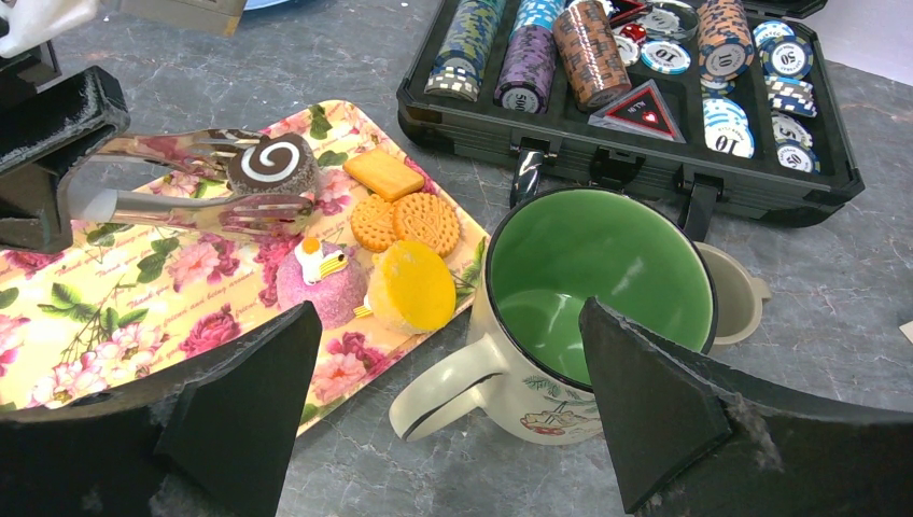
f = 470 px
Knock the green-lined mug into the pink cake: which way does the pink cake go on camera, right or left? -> left
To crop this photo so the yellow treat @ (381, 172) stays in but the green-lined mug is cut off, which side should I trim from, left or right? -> right
